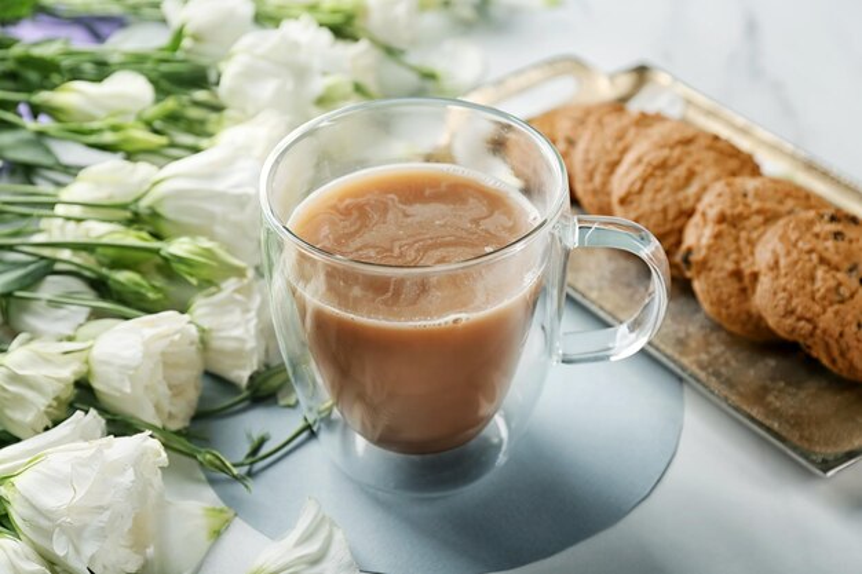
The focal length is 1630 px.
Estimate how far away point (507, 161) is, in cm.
50.2
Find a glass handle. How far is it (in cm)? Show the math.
Position in the image: (647, 310)
Edges: (612, 359), (629, 222)
Size in the image = √((629 − 612)² + (359 − 222)²) = 138 px
Actual size ≈ 4.1 cm
Distance = focal length × actual size ÷ size in the image = 1630 × 4.1 ÷ 138 = 48.4 cm
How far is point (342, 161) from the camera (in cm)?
51.3
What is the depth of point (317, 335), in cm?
47.5
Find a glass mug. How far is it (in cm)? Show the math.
Position in the image: (439, 321)
Edges: (426, 492), (439, 101)
Size in the image = √((439 − 426)² + (492 − 101)²) = 391 px
Actual size ≈ 11.6 cm
Distance = focal length × actual size ÷ size in the image = 1630 × 11.6 ÷ 391 = 48.4 cm
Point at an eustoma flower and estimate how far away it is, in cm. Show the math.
Position in the image: (287, 68)
Edges: (219, 87), (368, 46)
Size in the image = √((368 − 219)² + (87 − 46)²) = 155 px
Actual size ≈ 5.5 cm
Distance = focal length × actual size ÷ size in the image = 1630 × 5.5 ÷ 155 = 57.8 cm
